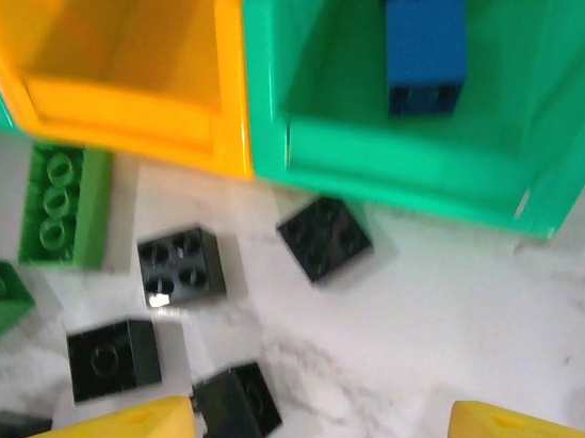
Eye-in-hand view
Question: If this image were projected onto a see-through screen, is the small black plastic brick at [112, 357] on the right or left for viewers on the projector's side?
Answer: left

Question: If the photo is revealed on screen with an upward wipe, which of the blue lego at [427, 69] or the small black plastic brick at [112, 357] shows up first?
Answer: the small black plastic brick

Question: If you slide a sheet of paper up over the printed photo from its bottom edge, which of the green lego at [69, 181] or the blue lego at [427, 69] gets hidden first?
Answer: the green lego

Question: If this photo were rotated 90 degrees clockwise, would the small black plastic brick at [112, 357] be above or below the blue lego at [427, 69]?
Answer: above

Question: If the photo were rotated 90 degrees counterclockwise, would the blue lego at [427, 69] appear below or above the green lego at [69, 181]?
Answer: above

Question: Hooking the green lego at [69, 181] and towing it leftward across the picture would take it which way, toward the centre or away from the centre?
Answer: away from the centre

